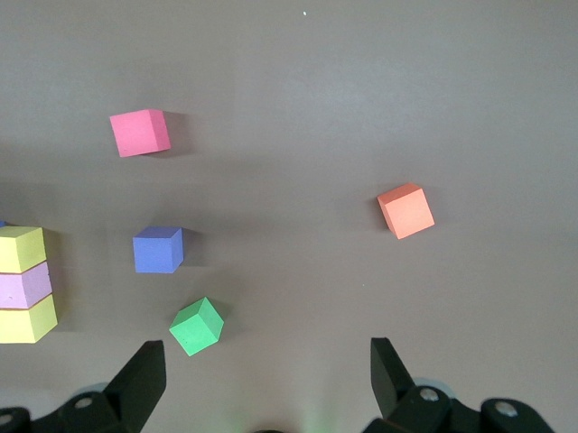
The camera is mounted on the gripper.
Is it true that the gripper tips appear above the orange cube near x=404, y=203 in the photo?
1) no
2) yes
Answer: 1) no
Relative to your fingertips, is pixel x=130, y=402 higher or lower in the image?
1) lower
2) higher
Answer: 1) lower
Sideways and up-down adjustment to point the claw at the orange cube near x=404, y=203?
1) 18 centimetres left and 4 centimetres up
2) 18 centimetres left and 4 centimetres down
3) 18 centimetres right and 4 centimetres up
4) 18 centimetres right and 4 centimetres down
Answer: 3) 18 centimetres right and 4 centimetres up
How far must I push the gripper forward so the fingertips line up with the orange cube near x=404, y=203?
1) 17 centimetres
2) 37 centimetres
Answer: 2) 37 centimetres
